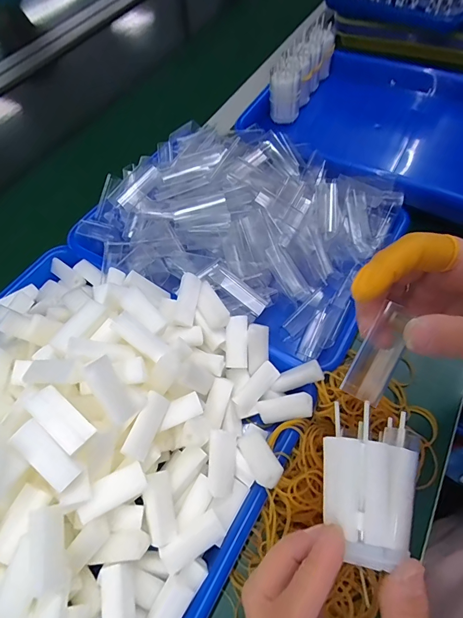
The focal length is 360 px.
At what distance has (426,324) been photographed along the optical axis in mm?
179

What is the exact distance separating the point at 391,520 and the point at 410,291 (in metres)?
0.127

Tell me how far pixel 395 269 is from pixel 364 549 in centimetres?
13.2

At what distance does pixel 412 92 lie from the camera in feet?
1.850

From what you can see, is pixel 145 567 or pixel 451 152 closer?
pixel 145 567

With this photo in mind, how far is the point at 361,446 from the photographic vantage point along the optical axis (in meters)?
0.183

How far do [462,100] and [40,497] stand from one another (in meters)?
0.710

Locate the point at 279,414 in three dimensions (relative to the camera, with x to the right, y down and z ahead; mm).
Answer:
(40, 89, 305)

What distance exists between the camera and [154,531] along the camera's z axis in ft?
0.821

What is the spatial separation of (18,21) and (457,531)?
7.260ft

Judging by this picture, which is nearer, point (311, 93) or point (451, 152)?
point (451, 152)

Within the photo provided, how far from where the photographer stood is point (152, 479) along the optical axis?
0.262 meters

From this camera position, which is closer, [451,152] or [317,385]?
[317,385]

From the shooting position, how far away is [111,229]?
404 millimetres

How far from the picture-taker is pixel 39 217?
5.559 feet

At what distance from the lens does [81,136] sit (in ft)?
5.594

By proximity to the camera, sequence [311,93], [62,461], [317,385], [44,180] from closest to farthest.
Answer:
[62,461], [317,385], [311,93], [44,180]

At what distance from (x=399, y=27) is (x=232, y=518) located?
75.8 cm

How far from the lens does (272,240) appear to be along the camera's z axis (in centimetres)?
36.2

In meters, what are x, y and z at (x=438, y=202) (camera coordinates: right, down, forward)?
(0.235, -0.121, 0.412)

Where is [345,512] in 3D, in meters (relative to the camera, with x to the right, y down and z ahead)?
(0.055, 0.098, 0.175)

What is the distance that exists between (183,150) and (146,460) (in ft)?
1.179

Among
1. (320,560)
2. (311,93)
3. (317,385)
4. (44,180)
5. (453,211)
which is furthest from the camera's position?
(44,180)
